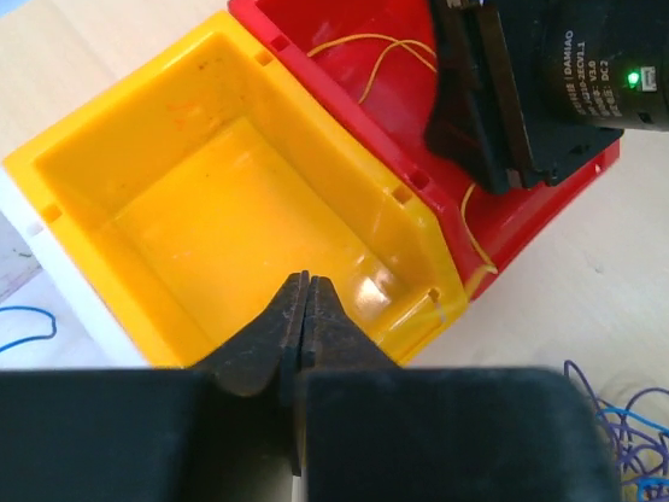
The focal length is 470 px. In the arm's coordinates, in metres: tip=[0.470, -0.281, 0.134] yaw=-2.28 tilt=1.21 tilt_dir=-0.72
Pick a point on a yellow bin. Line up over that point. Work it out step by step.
Yellow bin: pixel (203, 182)
Spot straight below the gripper: (316, 328)
Error right in the picture ≈ -0.065 m
Error up in the picture ≈ 0.082 m
Picture right, in the arm's axes = (cos(yaw), sin(yaw)) = (cos(-2.28), sin(-2.28)) = (-0.651, -0.759)
Picture up, in the arm's axes = (-sin(yaw), cos(yaw)) = (0.759, -0.651)
Move = error right · picture right + error up · picture up = -0.065 · (-0.651, -0.759) + 0.082 · (0.759, -0.651) = (0.105, -0.004) m
Goal = tip + move = (0.470, -0.281) + (0.105, -0.004) = (0.575, -0.285) m
Length of the move = √(0.105² + (-0.004)²) = 0.105 m
Lined up to begin with (within 0.02 m)? 0.105 ≥ 0.02, so no
